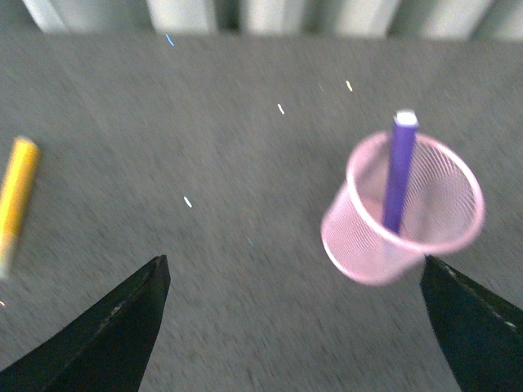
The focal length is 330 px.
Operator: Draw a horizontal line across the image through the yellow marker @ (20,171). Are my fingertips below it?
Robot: Yes.
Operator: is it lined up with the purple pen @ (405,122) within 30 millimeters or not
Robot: no
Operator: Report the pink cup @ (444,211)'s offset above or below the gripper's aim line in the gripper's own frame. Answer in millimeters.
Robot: Move the gripper 51 millimeters down.
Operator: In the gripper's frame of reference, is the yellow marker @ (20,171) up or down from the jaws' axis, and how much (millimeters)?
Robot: It's 55 millimeters down.
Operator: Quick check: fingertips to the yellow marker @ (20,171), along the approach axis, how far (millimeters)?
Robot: Looks like 192 millimeters.
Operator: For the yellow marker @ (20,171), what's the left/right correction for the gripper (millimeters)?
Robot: 228 millimeters left, approximately.
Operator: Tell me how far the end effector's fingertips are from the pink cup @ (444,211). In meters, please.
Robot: My estimate: 0.173 meters.
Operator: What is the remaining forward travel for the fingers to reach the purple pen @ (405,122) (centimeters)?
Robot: It's 12.3 centimeters.
